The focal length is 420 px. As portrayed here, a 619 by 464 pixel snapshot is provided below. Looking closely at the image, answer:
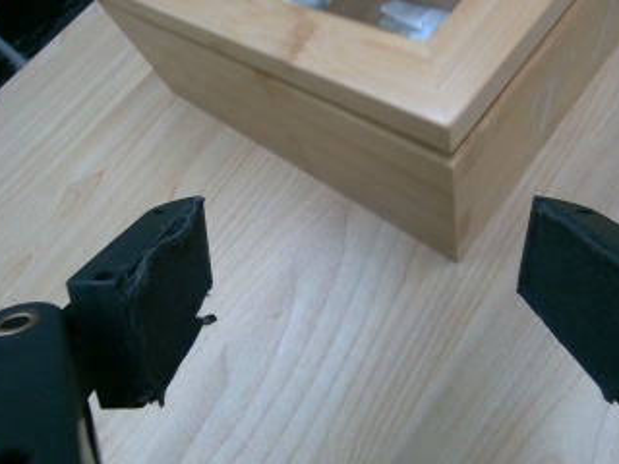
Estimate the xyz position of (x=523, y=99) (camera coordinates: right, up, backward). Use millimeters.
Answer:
(72, 45, -136)

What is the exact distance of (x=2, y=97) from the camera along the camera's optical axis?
370mm

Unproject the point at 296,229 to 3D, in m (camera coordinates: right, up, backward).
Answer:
(-0.006, 0.001, -0.215)

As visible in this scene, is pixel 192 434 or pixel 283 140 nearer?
pixel 192 434

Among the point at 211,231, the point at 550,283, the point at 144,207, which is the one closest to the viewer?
the point at 550,283

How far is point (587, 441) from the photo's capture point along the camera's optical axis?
13.8 centimetres

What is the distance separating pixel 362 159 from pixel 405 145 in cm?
3.2

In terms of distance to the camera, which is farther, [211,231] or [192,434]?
[211,231]

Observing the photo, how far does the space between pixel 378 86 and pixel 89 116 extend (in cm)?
27.1

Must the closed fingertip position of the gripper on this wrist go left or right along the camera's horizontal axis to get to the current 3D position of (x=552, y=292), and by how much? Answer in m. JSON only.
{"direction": "right", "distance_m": 0.034}

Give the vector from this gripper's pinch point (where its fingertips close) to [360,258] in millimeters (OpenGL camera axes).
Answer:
(7, -6, -85)

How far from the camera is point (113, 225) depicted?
259 mm

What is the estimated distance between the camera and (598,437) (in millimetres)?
138

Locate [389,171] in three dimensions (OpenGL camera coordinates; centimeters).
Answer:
(2.9, 2.2, -15.1)

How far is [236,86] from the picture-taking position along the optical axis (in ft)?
0.633

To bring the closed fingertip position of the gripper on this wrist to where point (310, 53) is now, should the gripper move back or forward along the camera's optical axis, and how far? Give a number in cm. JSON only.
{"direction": "forward", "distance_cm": 2.5}

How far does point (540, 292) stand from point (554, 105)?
0.382 ft

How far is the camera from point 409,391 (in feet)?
0.540

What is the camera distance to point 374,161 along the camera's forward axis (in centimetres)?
15.4

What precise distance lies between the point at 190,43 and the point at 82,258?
0.144 m

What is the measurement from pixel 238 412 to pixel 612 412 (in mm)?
144

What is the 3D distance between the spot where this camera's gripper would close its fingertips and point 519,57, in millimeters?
71

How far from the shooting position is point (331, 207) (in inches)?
8.42

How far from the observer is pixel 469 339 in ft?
0.543

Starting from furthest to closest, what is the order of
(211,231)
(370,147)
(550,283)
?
(211,231) → (370,147) → (550,283)

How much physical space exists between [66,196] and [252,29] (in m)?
0.198
